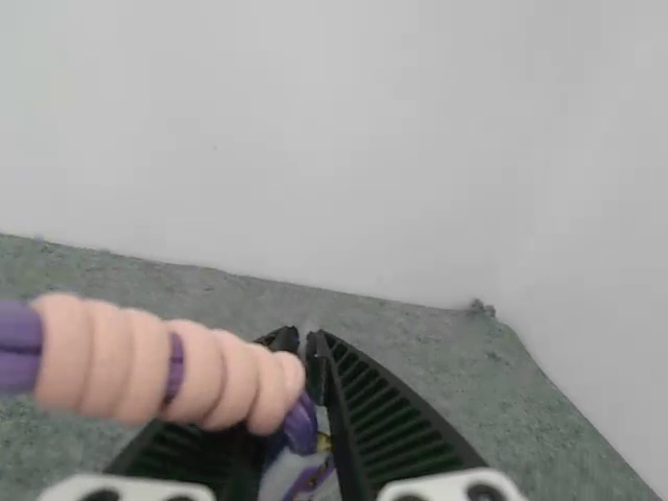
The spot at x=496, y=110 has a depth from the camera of 0.522 m.
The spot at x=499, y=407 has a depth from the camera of 0.460 m.
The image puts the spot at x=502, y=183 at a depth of 0.579 m.
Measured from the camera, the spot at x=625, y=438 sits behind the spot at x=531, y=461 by 0.061 m.
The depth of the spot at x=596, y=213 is 0.544 m.
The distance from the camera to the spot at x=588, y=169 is 0.562 m.
